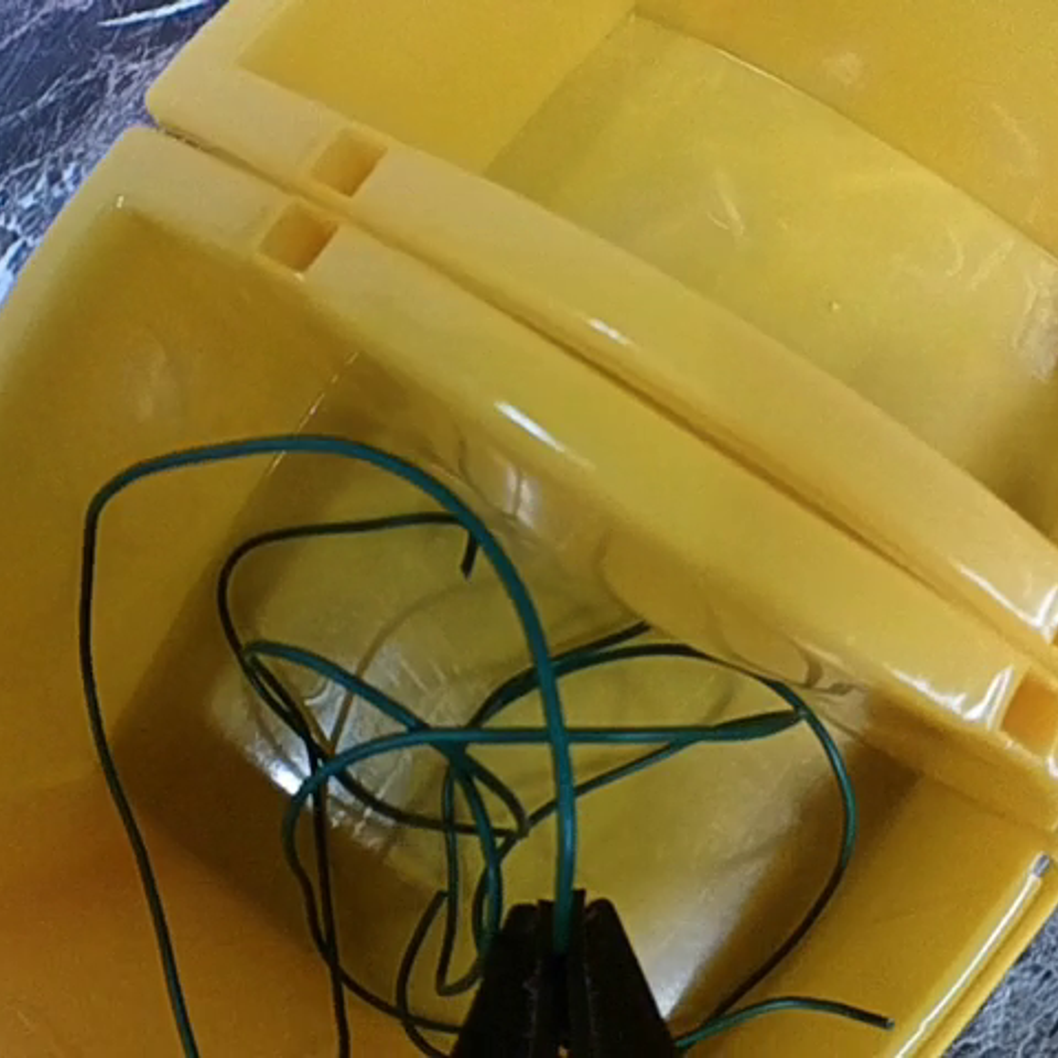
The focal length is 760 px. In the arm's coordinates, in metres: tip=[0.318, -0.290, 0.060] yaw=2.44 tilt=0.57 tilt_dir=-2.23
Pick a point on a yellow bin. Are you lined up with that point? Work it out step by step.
Yellow bin: pixel (825, 331)
Going straight down, the gripper lands at: (569, 850)
Offset right in the picture ≈ 0.055 m
Offset up in the picture ≈ 0.101 m
Picture right, in the arm's axes = (cos(yaw), sin(yaw)) = (cos(2.44), sin(2.44)) = (-0.764, 0.645)
Picture up, in the arm's axes = (-sin(yaw), cos(yaw)) = (-0.645, -0.764)
Move = offset right × picture right + offset up × picture up = 0.055 × (-0.764, 0.645) + 0.101 × (-0.645, -0.764) = (-0.107, -0.042) m
Target = tip + move = (0.318, -0.290) + (-0.107, -0.042) = (0.211, -0.332) m
Distance to move = √((-0.107)² + (-0.042)²) = 0.115 m
Lined up (within 0.02 m)? 0.115 ≥ 0.02, so no
